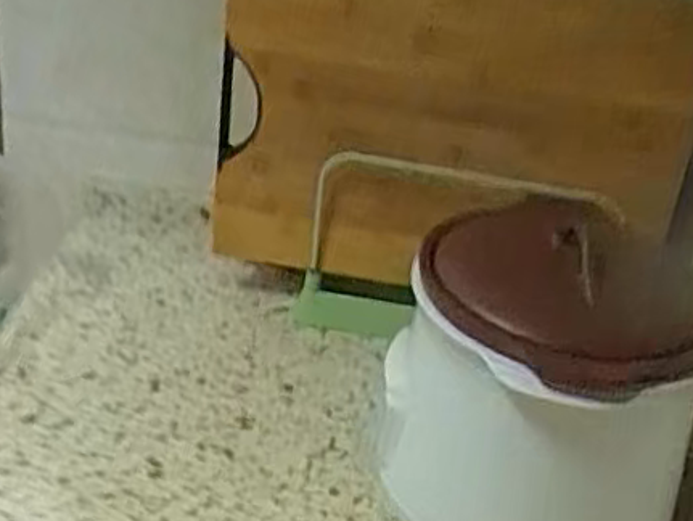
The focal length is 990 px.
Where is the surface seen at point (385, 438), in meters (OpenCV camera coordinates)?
(0.026, 0.122, 0.678)

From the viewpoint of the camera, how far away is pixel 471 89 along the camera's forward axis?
2.705 feet

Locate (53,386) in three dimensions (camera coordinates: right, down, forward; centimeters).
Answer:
(-23.8, 10.3, 80.2)

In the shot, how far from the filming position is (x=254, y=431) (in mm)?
783

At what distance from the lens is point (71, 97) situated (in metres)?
1.114

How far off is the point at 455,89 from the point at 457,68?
2.8cm

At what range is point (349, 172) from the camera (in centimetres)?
86.2

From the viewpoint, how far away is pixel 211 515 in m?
0.699

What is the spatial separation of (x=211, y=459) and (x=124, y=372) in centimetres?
13.0

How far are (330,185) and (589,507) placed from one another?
1.311 feet

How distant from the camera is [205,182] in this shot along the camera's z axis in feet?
3.398

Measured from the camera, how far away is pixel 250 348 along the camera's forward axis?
2.884 feet

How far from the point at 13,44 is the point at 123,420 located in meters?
0.546

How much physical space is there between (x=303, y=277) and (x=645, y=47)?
36.2cm

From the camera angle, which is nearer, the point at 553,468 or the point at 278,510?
the point at 553,468

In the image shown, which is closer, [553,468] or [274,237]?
[553,468]

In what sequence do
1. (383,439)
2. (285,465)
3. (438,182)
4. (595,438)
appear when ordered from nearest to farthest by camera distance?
1. (595,438)
2. (383,439)
3. (285,465)
4. (438,182)

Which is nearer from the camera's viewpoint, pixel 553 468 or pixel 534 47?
pixel 553 468

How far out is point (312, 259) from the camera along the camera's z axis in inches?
36.71

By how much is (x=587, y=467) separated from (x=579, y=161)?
37.2 cm

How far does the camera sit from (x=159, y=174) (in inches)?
41.65

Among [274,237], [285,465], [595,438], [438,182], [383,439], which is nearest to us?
[595,438]

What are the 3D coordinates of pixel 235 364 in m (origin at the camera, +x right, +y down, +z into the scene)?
(-0.096, 0.090, 0.859)
